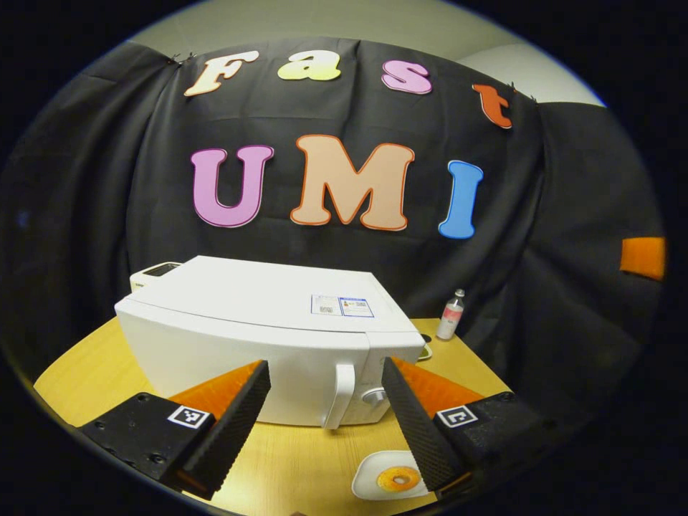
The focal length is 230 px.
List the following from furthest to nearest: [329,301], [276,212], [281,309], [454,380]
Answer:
[276,212], [454,380], [329,301], [281,309]

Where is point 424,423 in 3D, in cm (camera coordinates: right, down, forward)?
(3.7, 7.8, 6.8)

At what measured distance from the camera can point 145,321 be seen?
18.4cm

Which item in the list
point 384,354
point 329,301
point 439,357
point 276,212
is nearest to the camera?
point 384,354

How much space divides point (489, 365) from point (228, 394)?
3.700 feet

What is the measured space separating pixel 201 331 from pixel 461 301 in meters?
0.62

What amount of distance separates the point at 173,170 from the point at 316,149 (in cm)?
52.1

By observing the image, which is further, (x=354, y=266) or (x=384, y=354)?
(x=354, y=266)

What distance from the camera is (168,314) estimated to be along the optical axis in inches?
8.07

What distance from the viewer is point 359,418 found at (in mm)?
278

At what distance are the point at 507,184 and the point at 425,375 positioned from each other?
0.86 meters

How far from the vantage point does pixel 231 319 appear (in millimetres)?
233

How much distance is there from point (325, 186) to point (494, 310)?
0.82 metres

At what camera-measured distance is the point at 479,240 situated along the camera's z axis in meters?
0.66

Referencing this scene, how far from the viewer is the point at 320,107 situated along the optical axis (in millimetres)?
571

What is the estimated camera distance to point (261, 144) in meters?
0.58

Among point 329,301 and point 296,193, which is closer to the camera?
point 329,301

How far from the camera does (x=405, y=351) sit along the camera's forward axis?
0.24m

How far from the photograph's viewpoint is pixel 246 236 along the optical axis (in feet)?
2.14

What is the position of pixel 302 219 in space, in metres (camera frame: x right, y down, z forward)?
(-0.116, -0.124, 0.632)

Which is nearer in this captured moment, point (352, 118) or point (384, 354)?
point (384, 354)

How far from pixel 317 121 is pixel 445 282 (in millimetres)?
699

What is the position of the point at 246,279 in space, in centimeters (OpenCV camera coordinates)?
(-16.3, 4.1, 35.5)
